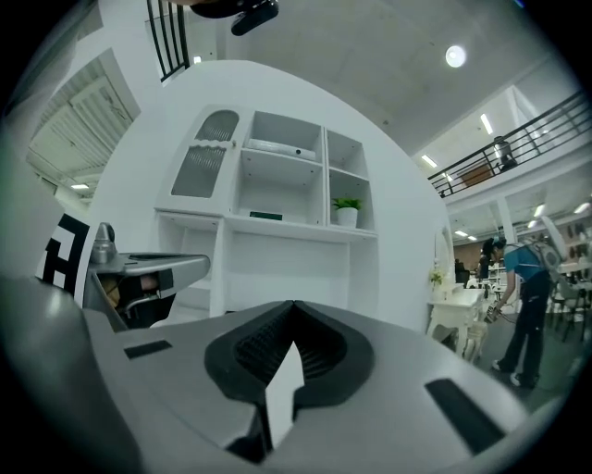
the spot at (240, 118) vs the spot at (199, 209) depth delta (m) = 0.119
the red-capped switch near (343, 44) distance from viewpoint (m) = Red-capped switch not found.
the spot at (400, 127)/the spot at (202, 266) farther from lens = spot at (400, 127)
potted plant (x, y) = (347, 212)
